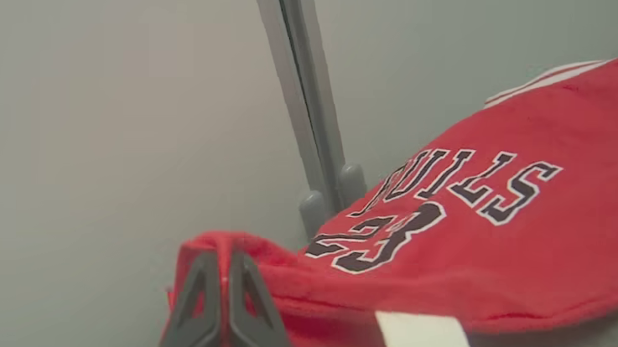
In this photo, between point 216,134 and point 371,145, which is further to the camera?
point 371,145

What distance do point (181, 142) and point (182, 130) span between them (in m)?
0.012

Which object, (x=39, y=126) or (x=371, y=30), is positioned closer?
(x=39, y=126)

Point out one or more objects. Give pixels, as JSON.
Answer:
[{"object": "garment", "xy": [532, 251]}]

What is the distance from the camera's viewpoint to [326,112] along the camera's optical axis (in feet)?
1.714

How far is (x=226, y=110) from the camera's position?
432 mm

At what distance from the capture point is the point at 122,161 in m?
0.365

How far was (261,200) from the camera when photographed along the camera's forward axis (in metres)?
0.482

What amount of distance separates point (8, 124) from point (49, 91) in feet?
0.138

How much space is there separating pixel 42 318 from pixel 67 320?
0.078 feet

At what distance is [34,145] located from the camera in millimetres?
314

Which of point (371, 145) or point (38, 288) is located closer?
point (38, 288)

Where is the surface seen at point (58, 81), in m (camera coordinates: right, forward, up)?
(-0.205, 0.320, 0.078)

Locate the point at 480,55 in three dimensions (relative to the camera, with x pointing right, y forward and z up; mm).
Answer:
(244, 678, 167)

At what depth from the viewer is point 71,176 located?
337mm

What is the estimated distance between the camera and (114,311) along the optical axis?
0.380m

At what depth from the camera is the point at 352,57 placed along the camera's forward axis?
1.730 feet

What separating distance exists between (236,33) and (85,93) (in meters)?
0.162
